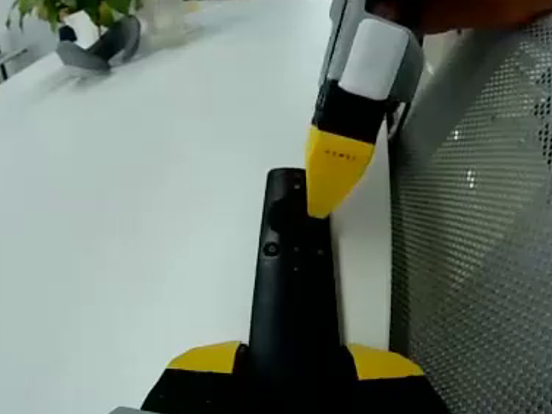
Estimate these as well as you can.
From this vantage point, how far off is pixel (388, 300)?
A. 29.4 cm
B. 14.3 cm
B
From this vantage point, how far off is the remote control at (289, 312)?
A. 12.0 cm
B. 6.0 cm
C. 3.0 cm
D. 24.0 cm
A
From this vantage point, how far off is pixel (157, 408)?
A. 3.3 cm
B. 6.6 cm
B
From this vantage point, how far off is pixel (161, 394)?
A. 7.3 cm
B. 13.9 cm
A
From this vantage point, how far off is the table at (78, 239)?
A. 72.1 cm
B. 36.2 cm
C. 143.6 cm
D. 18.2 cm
D
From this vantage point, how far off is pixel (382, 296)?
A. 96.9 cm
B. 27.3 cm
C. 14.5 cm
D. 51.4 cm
C
